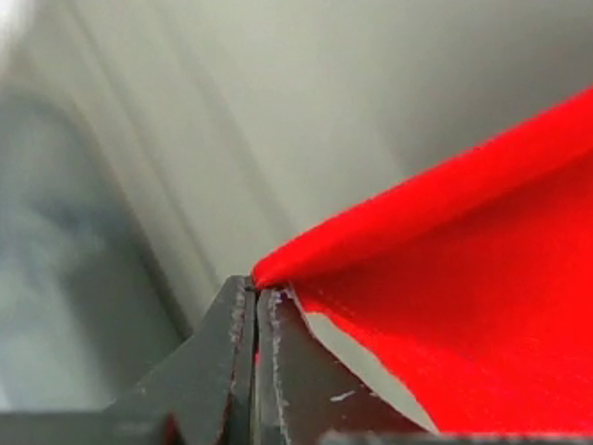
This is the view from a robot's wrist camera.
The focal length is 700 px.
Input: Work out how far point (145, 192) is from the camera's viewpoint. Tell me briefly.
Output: Depth: 26.1 cm.
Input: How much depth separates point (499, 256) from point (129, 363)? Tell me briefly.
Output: Roughly 5.9 cm farther from the camera.
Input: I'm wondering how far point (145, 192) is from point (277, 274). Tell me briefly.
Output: Around 12.9 cm.
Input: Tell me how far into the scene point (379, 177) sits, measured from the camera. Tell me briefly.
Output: Looks like 19.5 cm.
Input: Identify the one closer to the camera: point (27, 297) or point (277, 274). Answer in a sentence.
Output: Point (277, 274) is nearer the lens.
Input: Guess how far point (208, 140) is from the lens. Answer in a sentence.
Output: It's roughly 23.5 cm from the lens.
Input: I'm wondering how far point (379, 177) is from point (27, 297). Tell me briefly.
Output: Estimated: 11.4 cm.
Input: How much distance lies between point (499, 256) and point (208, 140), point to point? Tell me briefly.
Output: ~10.8 cm
